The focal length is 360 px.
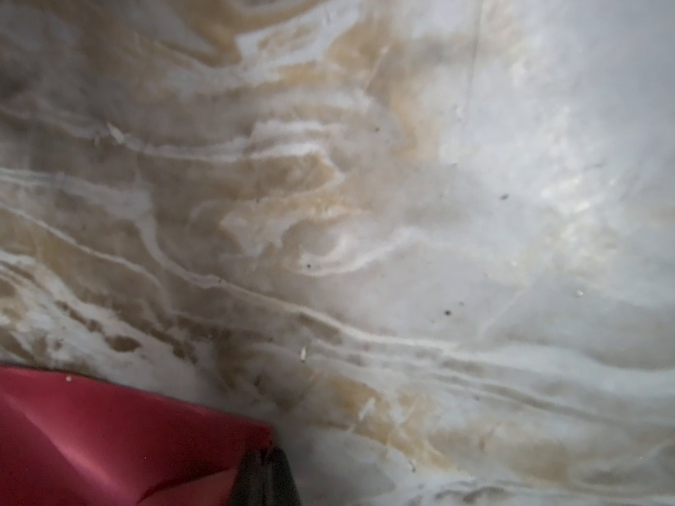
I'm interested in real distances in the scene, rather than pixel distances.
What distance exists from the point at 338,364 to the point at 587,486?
0.193 ft

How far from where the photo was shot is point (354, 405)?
85 millimetres

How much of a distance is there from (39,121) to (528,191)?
0.100 metres

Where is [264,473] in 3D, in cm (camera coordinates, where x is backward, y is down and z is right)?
(-7.9, 4.8, -1.7)

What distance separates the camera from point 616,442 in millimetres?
85

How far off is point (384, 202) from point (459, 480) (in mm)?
65

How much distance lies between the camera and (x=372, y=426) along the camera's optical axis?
0.086 m

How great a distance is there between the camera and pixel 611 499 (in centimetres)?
8.8

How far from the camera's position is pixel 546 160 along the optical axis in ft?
0.230

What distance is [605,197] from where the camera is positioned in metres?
0.072

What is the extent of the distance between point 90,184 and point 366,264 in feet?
0.209

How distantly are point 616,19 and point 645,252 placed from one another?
0.117 ft

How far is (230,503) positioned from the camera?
0.227 feet

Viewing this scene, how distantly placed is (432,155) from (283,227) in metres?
0.031

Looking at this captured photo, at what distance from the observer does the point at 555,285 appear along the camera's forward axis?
0.076 m

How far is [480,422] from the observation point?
8.5 cm

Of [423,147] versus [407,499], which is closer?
[423,147]

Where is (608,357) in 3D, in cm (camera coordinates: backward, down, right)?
(-7.9, 1.9, 5.0)

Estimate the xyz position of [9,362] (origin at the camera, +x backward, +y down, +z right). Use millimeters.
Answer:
(-87, 30, -96)

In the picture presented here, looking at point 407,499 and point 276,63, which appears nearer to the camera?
point 276,63
